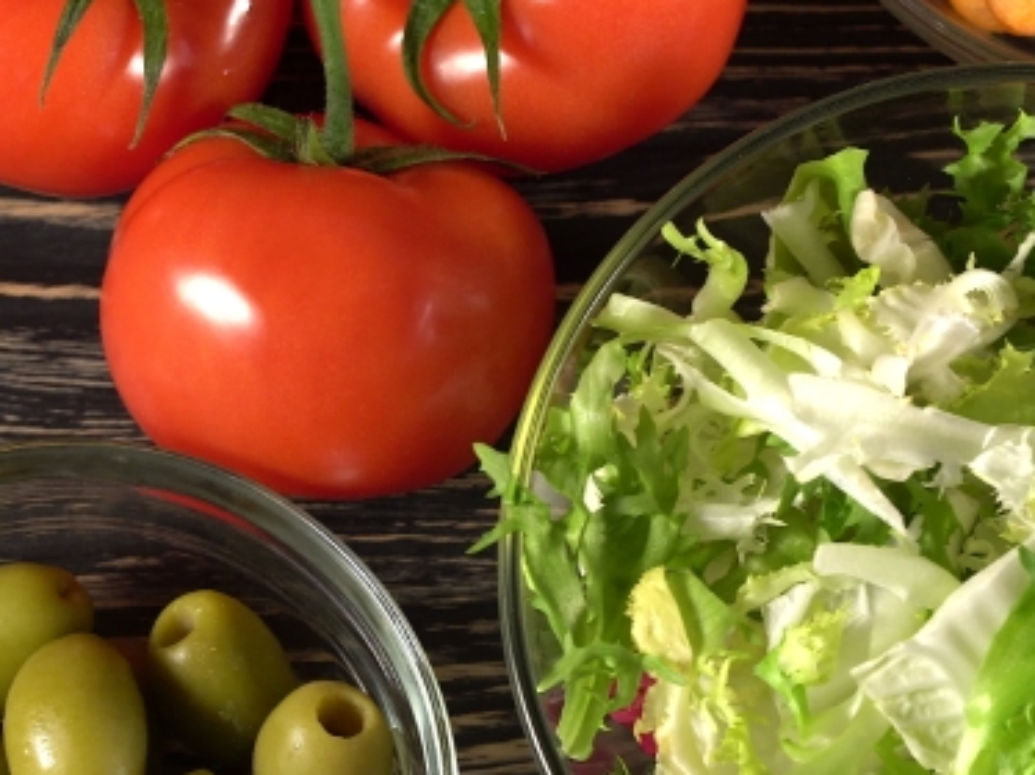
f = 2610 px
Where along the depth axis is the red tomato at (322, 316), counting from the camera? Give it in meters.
Somewhere near 0.379 m.
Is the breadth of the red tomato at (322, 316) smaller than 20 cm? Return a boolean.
True
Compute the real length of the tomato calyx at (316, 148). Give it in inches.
It comes to about 2.0 in.
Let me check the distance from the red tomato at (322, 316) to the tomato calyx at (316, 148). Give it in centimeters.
About 2.8 cm.
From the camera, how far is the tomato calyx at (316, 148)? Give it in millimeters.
It's 390 mm away.
